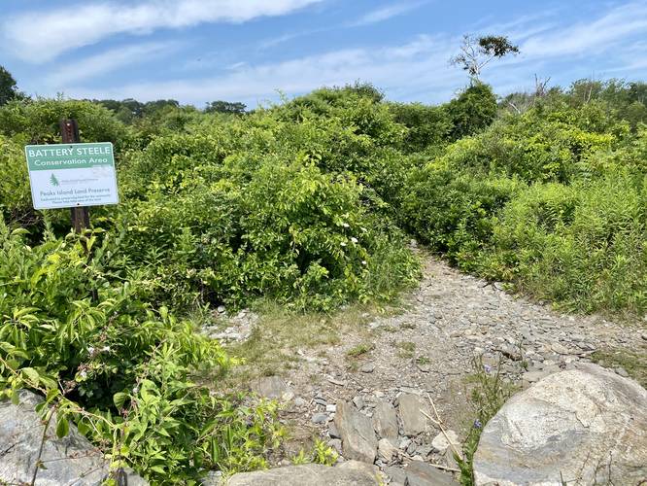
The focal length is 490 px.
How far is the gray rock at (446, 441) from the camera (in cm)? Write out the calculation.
Edge pixels: (431, 443), (460, 443)
Physical size ≈ 19.2 cm
Apparent size = 460 - 431 = 29 px
Depth = focal length × physical size / apparent size = 490 × 19.2 / 29 = 324.4 cm
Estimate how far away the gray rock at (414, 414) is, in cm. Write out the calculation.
Edge pixels: (409, 393), (415, 436)
Physical size ≈ 31.3 cm
Apparent size = √((415 - 409)² + (436 - 393)²) = 43 px
Depth = focal length × physical size / apparent size = 490 × 31.3 / 43 = 356.7 cm
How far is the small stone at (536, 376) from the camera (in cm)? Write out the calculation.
Edge pixels: (521, 376), (551, 372)
Physical size ≈ 23.9 cm
Apparent size = √((551 - 521)² + (376 - 372)²) = 30 px
Depth = focal length × physical size / apparent size = 490 × 23.9 / 30 = 390.4 cm
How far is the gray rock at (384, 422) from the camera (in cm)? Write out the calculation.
Edge pixels: (382, 399), (382, 438)
Physical size ≈ 27.5 cm
Apparent size = 438 - 399 = 39 px
Depth = focal length × physical size / apparent size = 490 × 27.5 / 39 = 345.5 cm
